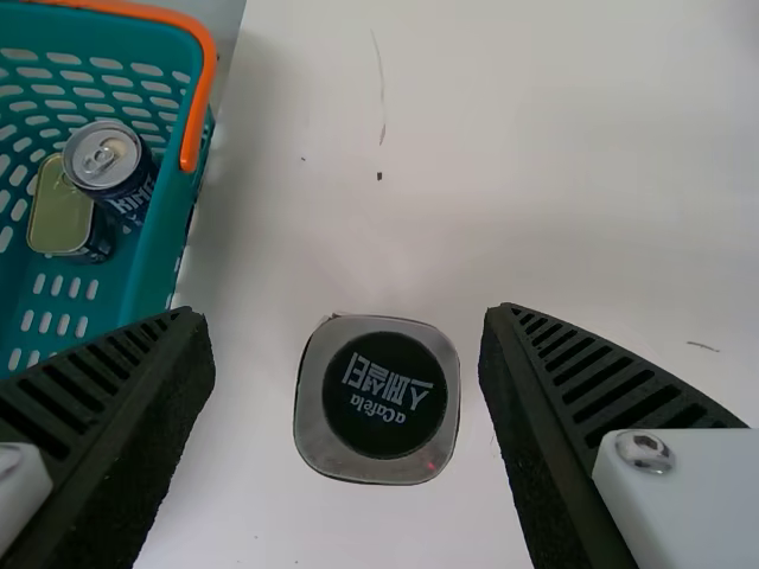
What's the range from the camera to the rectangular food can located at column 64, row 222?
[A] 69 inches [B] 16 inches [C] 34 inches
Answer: [B] 16 inches
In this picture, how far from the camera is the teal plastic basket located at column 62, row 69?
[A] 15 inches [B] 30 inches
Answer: [A] 15 inches
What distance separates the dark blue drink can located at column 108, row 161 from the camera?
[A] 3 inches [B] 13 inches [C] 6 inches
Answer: [B] 13 inches
